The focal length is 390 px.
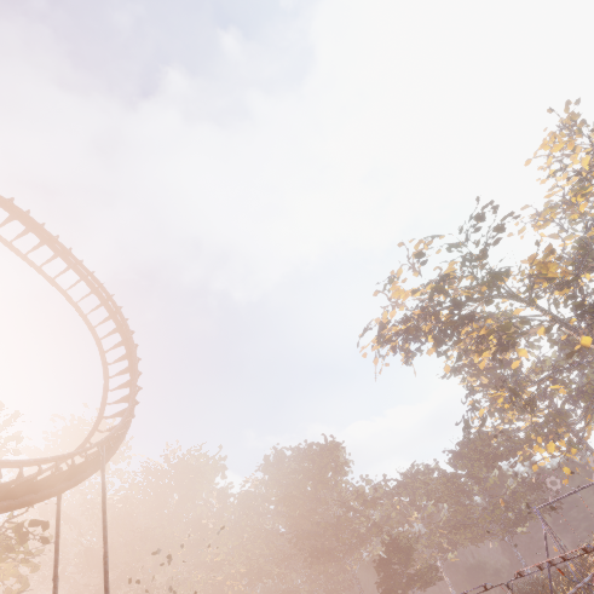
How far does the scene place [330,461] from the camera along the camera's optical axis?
59643mm

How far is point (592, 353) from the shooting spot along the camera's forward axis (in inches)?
1995

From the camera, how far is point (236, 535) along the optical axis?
6258 centimetres

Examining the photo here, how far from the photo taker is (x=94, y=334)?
20744mm

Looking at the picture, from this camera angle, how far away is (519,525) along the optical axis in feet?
167

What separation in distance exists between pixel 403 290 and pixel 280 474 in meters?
59.2

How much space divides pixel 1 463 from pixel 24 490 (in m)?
1.90

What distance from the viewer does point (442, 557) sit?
194 ft

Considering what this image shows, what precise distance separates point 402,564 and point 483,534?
2432cm

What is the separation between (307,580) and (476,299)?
6884cm

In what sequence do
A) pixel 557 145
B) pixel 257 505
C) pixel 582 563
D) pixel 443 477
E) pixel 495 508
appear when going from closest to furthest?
pixel 582 563 → pixel 557 145 → pixel 495 508 → pixel 443 477 → pixel 257 505

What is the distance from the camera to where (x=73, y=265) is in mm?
20138

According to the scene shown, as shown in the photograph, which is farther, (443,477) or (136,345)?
(443,477)

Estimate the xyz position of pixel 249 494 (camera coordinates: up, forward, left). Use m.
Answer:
(-39.90, 75.04, 9.63)

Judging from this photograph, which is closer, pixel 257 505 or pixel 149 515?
pixel 149 515

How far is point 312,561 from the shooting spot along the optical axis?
50.2 m

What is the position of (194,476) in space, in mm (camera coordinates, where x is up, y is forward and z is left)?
(-31439, 64666, 18062)

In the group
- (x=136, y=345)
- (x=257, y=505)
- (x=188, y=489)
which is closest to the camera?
(x=136, y=345)

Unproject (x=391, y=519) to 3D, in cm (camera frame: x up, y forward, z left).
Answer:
(-3197, 5434, -1334)

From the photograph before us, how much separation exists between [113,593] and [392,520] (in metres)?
38.9

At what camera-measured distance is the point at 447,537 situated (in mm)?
57398

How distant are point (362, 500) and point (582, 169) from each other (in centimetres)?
4806

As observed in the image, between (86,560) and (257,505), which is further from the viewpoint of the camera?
(257,505)
